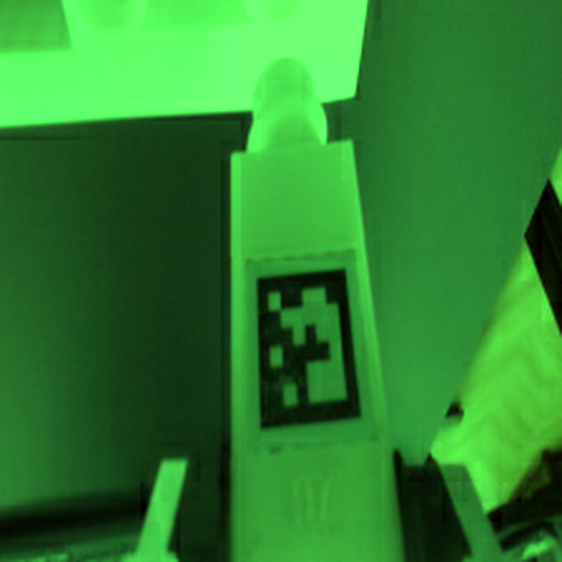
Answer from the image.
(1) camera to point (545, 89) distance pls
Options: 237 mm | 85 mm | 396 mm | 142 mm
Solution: 237 mm
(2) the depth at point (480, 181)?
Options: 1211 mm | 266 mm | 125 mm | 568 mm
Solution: 266 mm
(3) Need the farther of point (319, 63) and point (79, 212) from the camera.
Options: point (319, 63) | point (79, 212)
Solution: point (79, 212)
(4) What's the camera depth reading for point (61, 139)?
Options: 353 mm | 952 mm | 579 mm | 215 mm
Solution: 215 mm
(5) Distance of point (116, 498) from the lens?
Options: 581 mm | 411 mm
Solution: 411 mm
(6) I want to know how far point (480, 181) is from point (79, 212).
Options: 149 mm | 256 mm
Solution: 256 mm
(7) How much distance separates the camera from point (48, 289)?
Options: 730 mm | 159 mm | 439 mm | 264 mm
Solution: 264 mm
